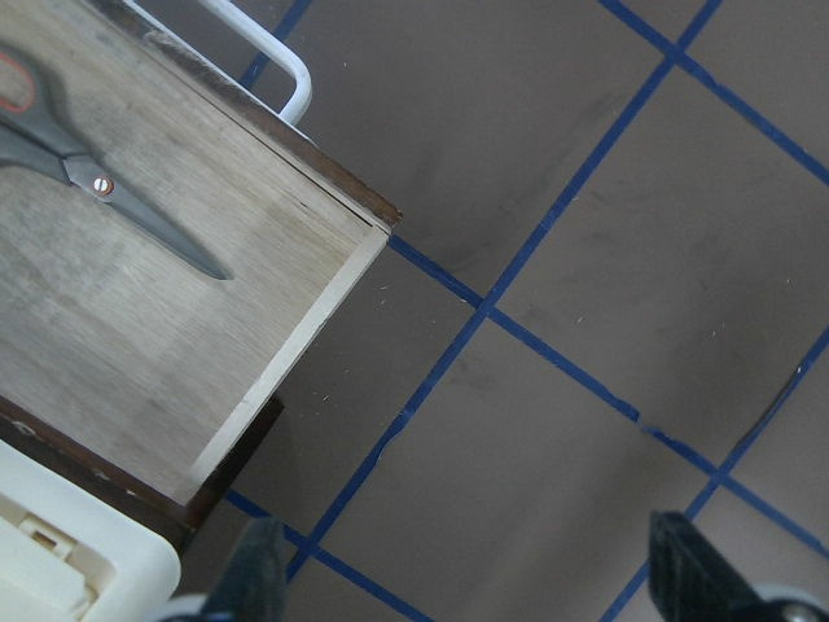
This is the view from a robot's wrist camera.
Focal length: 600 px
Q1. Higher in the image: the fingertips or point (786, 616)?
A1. The fingertips.

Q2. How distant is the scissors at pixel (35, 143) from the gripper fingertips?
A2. 12.4 inches.

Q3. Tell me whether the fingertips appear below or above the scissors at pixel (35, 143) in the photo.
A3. Below.

